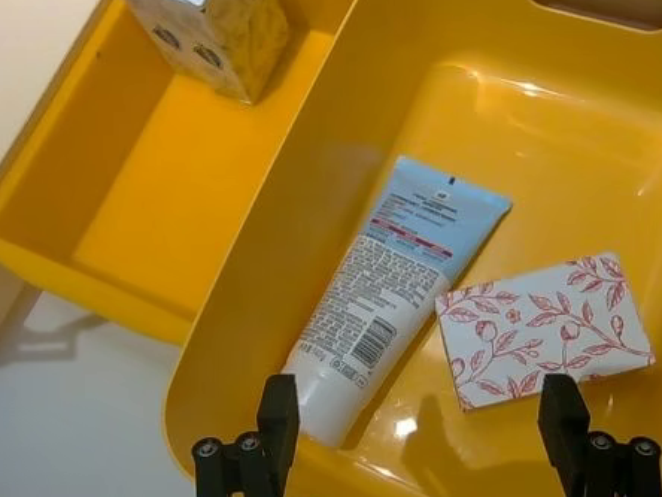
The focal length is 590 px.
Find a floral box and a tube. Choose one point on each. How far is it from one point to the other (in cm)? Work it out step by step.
Floral box: pixel (565, 317), depth ~ 29.9 cm
Tube: pixel (430, 223), depth ~ 34.7 cm
Offset in the image plane ~ 8.4 cm
Depth offset = 34.7 - 29.9 = 4.8 cm
Total distance = sqrt(offset in the image plane**2 + depth offset**2) = sqrt(8.4**2 + 4.8**2) = 9.7 cm
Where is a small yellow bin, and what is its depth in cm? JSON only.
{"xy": [641, 111], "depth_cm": 35.8}
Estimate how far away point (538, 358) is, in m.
0.295
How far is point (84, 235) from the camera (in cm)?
38.9
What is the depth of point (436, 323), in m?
0.341
